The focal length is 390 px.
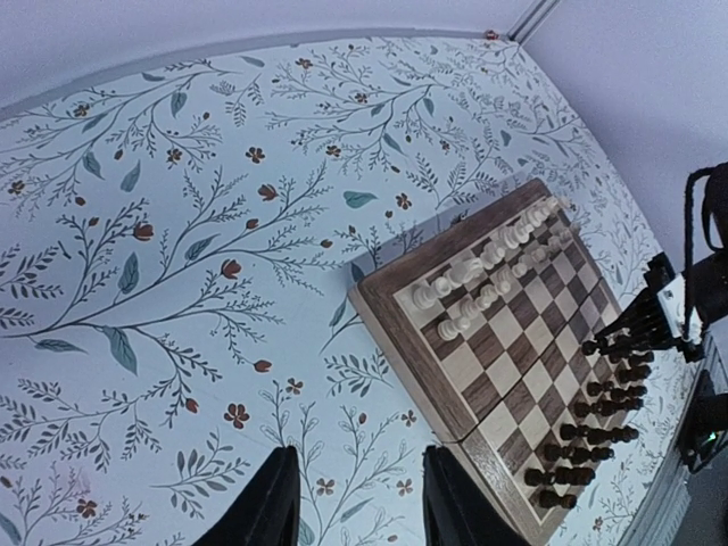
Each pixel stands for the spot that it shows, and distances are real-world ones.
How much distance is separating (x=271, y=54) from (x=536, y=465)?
1.579 feet

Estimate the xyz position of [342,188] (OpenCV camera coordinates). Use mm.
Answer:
(-16, -70, 339)

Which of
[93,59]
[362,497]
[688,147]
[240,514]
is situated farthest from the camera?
[688,147]

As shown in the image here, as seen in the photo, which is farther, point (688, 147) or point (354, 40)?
point (688, 147)

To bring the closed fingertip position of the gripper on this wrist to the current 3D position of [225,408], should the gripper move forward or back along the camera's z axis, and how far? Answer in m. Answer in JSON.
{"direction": "forward", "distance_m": 0.144}

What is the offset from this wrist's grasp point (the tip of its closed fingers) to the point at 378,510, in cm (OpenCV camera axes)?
(1.2, 12.6, 15.3)

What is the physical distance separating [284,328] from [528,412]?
214 mm

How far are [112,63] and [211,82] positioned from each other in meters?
0.12

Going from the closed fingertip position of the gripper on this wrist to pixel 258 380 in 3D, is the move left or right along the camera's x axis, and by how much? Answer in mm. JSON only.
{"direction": "left", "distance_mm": 71}

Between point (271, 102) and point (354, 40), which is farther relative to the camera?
point (354, 40)

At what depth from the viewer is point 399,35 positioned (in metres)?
0.48

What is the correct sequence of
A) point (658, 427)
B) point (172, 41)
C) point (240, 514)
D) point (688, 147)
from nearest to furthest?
point (240, 514)
point (172, 41)
point (658, 427)
point (688, 147)

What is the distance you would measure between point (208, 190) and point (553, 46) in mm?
722

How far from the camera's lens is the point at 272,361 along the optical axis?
10.33 inches

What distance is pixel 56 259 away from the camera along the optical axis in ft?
0.73

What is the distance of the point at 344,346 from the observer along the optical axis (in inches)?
11.25

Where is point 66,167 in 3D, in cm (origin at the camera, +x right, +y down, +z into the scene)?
(-24.1, -8.2, 24.8)

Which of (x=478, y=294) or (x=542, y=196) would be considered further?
(x=542, y=196)

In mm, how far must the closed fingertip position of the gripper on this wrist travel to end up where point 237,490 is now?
178

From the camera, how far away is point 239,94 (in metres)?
0.34

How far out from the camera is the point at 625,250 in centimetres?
49.9

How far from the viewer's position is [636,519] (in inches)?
13.00

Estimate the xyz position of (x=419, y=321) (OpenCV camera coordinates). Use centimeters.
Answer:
(4.4, 4.1, 28.8)

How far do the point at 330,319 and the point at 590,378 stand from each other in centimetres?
27.3

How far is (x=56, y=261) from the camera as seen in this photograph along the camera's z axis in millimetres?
224

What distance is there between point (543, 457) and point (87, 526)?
0.35 meters

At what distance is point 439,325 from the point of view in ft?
0.94
